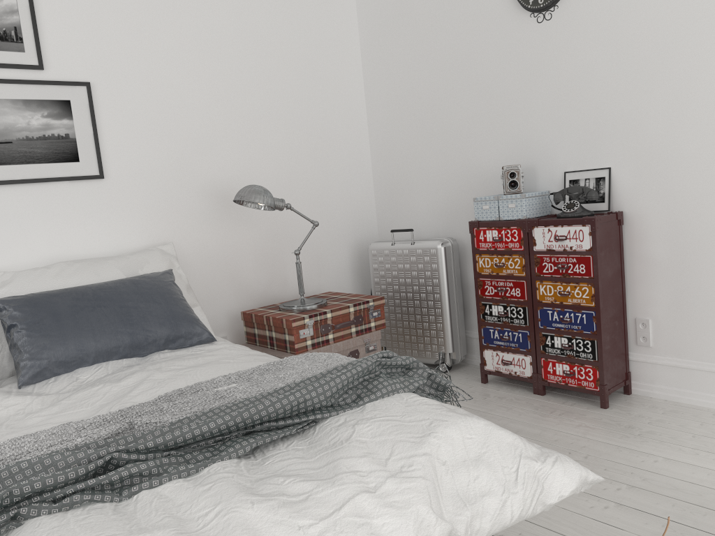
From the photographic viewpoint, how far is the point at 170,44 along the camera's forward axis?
3.42m

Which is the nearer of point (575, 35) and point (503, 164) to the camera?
point (575, 35)

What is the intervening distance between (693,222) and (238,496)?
7.99 ft

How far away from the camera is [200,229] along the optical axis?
3.56 metres

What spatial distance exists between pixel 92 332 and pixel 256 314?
1003 mm

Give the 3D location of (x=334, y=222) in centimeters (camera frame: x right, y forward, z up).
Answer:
(-16, 420, 31)

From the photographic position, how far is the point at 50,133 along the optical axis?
119 inches

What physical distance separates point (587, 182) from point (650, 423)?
1.21m

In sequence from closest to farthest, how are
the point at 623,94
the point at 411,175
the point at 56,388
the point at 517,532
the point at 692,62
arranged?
the point at 517,532 < the point at 56,388 < the point at 692,62 < the point at 623,94 < the point at 411,175

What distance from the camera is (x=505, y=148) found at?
3531mm

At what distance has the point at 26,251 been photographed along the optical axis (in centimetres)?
298

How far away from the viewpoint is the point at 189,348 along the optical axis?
8.97 ft

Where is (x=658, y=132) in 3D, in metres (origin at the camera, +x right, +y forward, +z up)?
(1.40, 2.89, 0.63)

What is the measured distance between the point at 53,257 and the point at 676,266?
301 centimetres

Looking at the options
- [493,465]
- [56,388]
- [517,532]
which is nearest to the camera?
[493,465]

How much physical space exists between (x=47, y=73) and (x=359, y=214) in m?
2.10

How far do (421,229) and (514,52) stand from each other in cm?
126

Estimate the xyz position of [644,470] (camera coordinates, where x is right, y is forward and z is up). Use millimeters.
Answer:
(1091, 2356, -772)

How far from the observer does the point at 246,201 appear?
3349 mm

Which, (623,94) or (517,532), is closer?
(517,532)

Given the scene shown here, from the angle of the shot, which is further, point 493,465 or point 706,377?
point 706,377

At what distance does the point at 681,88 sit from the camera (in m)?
2.78

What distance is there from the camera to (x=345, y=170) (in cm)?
425
